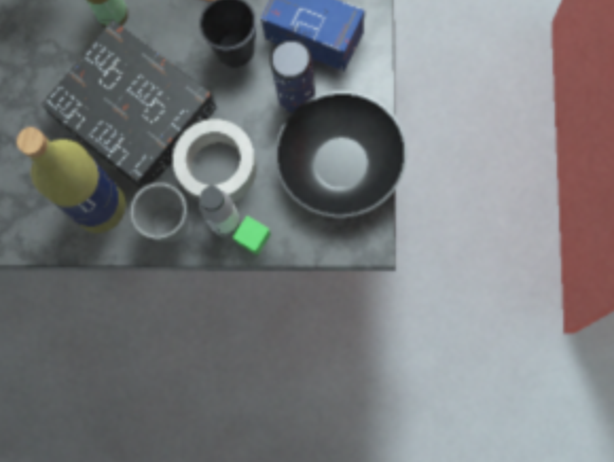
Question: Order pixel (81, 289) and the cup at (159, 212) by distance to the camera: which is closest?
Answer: The cup at (159, 212).

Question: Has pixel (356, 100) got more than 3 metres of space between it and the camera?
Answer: No.

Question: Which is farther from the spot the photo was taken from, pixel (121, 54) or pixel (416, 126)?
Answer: Pixel (416, 126).

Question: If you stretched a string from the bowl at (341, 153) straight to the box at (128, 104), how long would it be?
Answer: About 0.30 metres.

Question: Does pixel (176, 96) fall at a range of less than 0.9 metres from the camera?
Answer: No.

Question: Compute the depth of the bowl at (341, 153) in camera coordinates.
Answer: About 1.35 metres.

